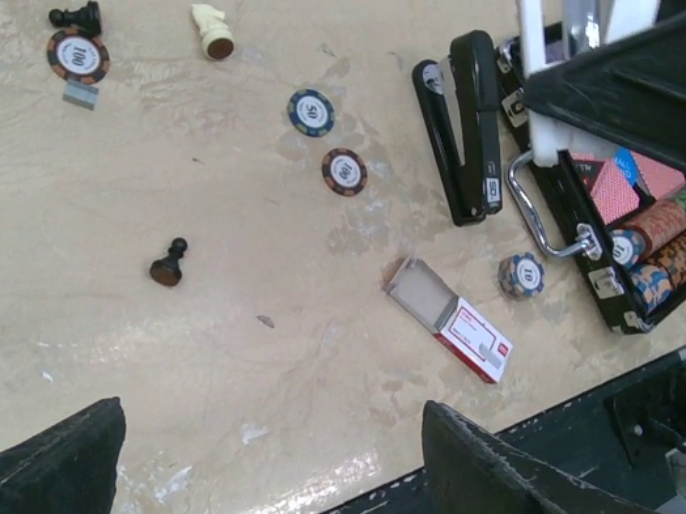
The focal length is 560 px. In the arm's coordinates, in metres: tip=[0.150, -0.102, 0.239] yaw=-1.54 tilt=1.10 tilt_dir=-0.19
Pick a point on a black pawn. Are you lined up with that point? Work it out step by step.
Black pawn: at (165, 271)
Going straight down, the gripper lands at: (145, 428)
Gap right in the picture: about 0.004 m
Gap up in the picture: about 0.099 m
Picture right, in the arm's axes = (cos(yaw), sin(yaw)) = (cos(-1.54), sin(-1.54)) = (0.031, -1.000)
Picture up, in the arm's axes = (-sin(yaw), cos(yaw)) = (1.000, 0.031)
Move = gap right * picture right + gap up * picture up = 0.004 * (0.031, -1.000) + 0.099 * (1.000, 0.031) = (0.099, -0.001) m
Target = tip + move = (0.150, -0.102) + (0.099, -0.001) = (0.249, -0.103) m
Length of the move = sqrt(0.099^2 + (-0.001)^2) = 0.099 m
Lined up (within 0.02 m)? 0.099 >= 0.02, so no
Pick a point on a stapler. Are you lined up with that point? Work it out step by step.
Stapler: at (462, 117)
Going straight down, the gripper lands at: (145, 428)
Gap right in the picture: about 0.234 m
Gap up in the picture: about 0.255 m
Picture right, in the arm's axes = (cos(yaw), sin(yaw)) = (cos(-1.54), sin(-1.54)) = (0.031, -1.000)
Picture up, in the arm's axes = (-sin(yaw), cos(yaw)) = (1.000, 0.031)
Move = gap right * picture right + gap up * picture up = 0.234 * (0.031, -1.000) + 0.255 * (1.000, 0.031) = (0.262, -0.226) m
Target = tip + move = (0.150, -0.102) + (0.262, -0.226) = (0.412, -0.328) m
Length of the move = sqrt(0.262^2 + (-0.226)^2) = 0.346 m
Lined up (within 0.02 m)? 0.346 >= 0.02, so no
